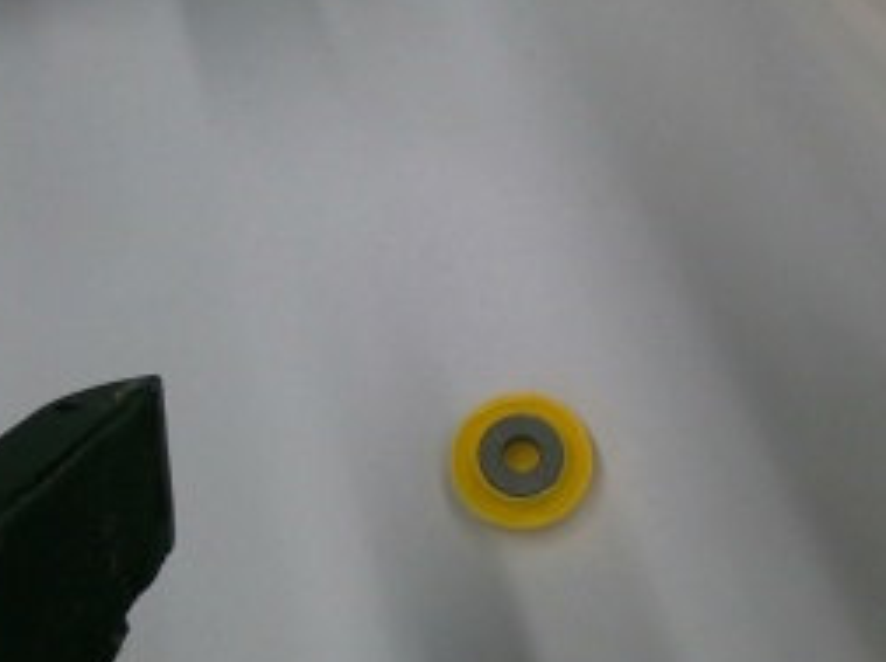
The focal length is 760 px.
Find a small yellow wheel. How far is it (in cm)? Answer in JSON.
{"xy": [523, 450], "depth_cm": 16.2}
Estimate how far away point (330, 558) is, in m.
0.159
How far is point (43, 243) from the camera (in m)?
0.202
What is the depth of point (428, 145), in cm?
20.8
